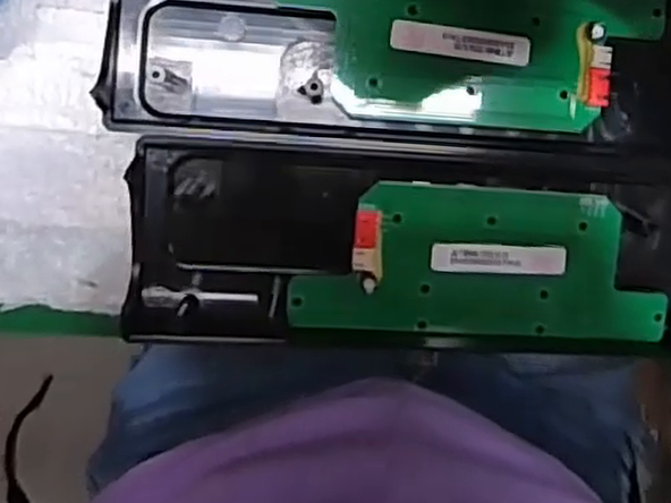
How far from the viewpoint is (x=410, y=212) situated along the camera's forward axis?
0.287m

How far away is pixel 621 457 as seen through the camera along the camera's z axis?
52.7 cm

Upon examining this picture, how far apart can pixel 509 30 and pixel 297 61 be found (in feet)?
0.248

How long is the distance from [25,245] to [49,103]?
5.0 centimetres

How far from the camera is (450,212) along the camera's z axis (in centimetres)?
28.8

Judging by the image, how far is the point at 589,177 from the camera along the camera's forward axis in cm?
29.4

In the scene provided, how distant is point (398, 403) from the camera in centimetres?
44.4

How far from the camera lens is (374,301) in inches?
11.58

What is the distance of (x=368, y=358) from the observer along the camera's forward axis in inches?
18.75

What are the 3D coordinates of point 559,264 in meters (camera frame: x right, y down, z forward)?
(0.082, 0.005, 0.289)

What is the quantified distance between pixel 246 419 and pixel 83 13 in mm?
259

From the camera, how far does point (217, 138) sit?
288 millimetres

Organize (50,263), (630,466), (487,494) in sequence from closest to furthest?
(50,263) → (487,494) → (630,466)

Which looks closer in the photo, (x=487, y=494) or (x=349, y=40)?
(x=349, y=40)

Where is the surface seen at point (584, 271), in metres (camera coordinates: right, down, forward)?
(0.091, 0.007, 0.289)

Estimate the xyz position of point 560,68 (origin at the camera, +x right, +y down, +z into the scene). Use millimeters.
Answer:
(80, -65, 276)

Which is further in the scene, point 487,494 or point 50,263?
point 487,494

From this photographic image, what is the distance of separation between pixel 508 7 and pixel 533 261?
0.301 ft

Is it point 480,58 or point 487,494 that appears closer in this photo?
point 480,58

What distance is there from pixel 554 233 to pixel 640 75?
2.59 inches

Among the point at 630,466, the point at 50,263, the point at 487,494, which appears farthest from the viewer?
the point at 630,466

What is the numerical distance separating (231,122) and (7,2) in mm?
83

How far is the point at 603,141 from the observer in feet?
0.939
